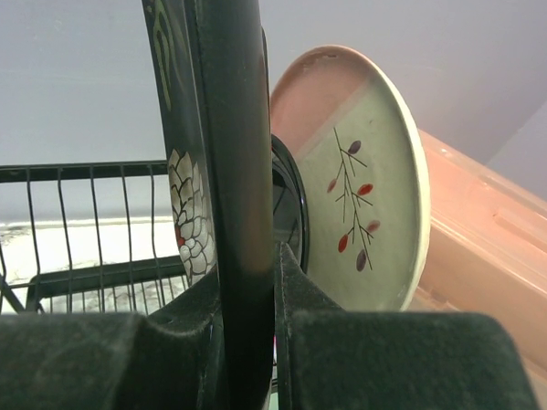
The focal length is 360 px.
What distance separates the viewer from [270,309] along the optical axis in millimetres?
95

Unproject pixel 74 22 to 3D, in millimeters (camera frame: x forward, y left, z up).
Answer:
(343, 193, 177)

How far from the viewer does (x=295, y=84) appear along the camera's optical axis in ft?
0.909

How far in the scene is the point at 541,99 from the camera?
61.2 cm

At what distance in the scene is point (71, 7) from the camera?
33.3 centimetres

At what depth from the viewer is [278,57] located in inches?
16.85

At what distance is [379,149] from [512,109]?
0.568 meters

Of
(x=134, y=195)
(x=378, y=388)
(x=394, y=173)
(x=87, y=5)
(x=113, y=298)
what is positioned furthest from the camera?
(x=134, y=195)

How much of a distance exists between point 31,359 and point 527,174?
793 mm

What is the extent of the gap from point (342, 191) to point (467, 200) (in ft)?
1.072

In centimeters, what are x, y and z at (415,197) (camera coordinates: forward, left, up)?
(17.7, -7.1, 0.4)

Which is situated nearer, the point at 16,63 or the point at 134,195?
the point at 16,63

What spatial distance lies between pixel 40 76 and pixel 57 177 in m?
0.156

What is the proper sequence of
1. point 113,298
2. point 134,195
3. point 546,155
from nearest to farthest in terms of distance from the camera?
1. point 113,298
2. point 134,195
3. point 546,155

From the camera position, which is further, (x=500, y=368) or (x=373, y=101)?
(x=373, y=101)

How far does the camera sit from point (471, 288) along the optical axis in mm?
433

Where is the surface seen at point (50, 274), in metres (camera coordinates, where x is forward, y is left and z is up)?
(0.423, 0.265, -0.082)

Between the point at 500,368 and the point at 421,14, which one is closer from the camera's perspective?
the point at 500,368

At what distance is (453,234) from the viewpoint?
0.420 m

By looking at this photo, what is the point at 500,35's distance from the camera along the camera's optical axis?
484 mm

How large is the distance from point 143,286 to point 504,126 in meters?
0.671

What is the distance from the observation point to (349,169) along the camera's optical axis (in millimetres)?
215

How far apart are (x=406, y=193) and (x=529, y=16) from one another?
471 millimetres
